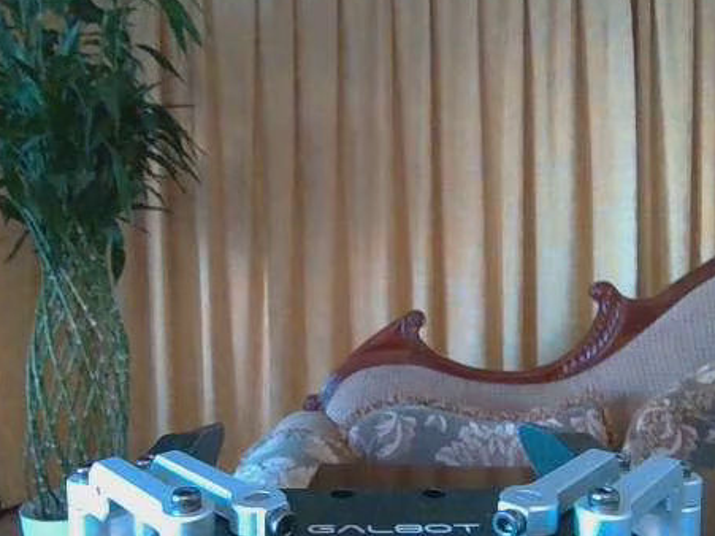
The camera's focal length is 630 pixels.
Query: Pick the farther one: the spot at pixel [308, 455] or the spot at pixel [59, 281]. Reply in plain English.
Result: I think the spot at pixel [59, 281].
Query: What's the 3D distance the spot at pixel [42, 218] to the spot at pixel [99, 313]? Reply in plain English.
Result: roughly 0.32 m
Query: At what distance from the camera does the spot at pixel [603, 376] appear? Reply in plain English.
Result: Around 1.81 m.
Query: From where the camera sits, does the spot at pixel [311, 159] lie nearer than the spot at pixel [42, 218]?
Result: no
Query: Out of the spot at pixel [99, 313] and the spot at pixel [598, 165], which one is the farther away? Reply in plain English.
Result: It would be the spot at pixel [598, 165].
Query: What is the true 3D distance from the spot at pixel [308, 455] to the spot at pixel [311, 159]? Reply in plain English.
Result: Roughly 1.32 m.
